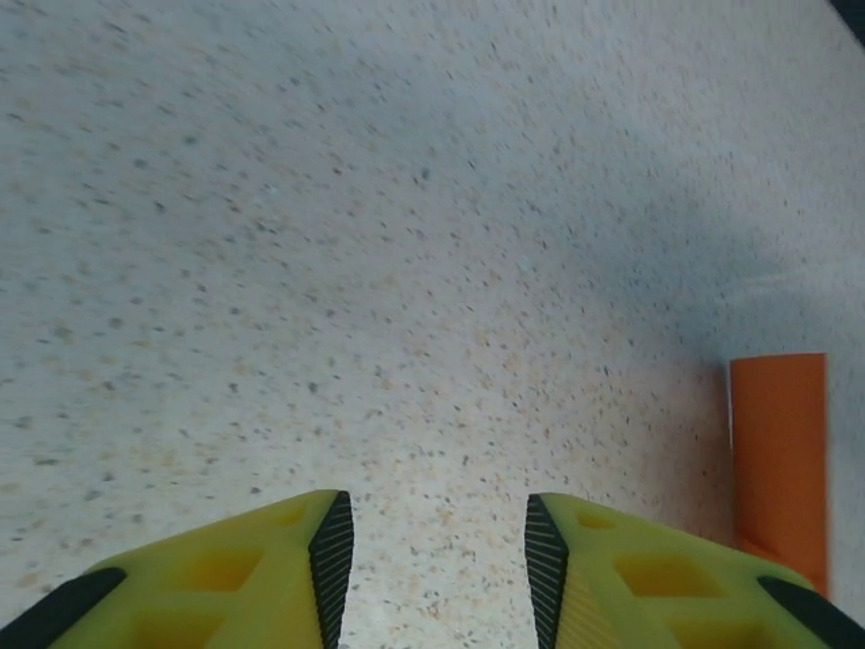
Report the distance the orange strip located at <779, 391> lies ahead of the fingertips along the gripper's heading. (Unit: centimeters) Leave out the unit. 16
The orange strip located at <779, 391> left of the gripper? No
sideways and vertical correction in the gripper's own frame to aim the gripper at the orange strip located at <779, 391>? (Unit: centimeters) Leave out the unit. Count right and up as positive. 18, -8
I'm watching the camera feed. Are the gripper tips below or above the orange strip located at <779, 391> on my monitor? Below
